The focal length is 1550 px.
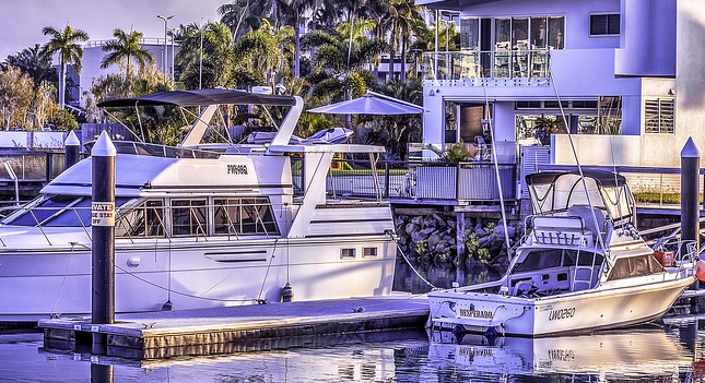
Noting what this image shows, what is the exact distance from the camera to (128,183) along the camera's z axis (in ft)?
104

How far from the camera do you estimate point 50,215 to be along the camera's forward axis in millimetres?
31870

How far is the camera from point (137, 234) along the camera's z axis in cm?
3151

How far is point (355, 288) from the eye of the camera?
35.5 meters

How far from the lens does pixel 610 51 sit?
162 ft

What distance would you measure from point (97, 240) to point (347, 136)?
15350mm

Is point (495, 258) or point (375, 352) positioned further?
point (495, 258)

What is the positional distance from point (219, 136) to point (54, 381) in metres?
14.8

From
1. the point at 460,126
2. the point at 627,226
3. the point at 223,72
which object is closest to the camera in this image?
the point at 627,226

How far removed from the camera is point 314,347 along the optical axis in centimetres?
3027

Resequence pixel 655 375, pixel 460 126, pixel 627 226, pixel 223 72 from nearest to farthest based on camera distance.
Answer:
pixel 655 375 < pixel 627 226 < pixel 460 126 < pixel 223 72

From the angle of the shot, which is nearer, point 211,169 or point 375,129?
point 211,169

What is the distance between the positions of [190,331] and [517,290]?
7434 millimetres

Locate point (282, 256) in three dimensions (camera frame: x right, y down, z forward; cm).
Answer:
(-153, 143, 3383)

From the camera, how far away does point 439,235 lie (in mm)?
48390

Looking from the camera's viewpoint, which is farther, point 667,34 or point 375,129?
point 375,129

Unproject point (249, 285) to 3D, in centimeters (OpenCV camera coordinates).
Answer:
(-221, 202, 3325)

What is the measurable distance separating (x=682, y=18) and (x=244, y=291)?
855 inches

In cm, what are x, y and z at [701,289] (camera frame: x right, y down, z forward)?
(837, 236, 3776)

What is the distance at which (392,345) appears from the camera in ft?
102

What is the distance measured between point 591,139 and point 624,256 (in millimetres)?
15437

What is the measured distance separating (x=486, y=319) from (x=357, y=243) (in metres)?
5.16

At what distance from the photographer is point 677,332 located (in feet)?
111
